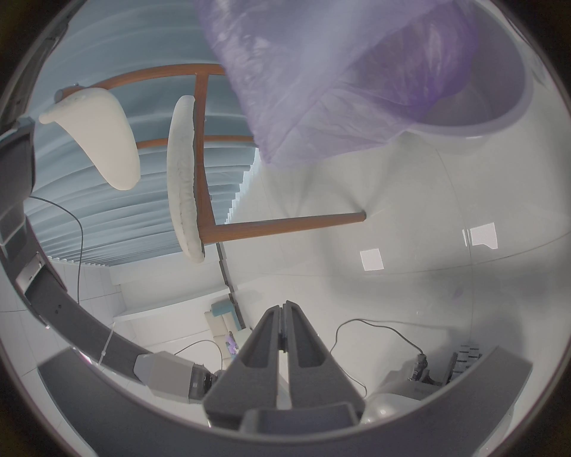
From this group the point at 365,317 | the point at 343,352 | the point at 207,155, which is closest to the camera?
the point at 365,317

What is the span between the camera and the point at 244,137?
624mm

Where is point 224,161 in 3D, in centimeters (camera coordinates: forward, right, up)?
(87.2, -37.3, 41.4)

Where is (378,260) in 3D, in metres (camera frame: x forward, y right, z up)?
(0.390, 0.262, -0.087)

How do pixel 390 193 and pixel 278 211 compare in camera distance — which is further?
pixel 278 211

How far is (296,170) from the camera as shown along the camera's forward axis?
640 mm

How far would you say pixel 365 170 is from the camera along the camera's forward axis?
1.247ft

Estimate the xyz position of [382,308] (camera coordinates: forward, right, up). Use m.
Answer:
(0.389, 0.294, -0.242)

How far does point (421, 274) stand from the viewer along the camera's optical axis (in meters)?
0.29

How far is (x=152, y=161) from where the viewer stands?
62.6cm

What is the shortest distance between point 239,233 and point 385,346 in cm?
56.4

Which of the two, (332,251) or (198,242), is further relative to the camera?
(332,251)

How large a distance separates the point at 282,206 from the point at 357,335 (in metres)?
0.67

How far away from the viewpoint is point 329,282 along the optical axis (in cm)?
58.1

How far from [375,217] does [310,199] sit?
0.914 ft

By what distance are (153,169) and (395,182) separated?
43.61 inches

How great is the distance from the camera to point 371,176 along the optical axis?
368 mm

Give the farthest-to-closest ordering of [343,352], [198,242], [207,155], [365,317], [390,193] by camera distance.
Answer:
[207,155] > [343,352] > [365,317] > [390,193] > [198,242]

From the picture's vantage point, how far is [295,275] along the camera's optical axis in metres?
0.80

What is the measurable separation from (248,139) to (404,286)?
2.668 feet

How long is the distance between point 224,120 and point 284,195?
17.43 inches

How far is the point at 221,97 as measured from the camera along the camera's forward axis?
1.437 ft
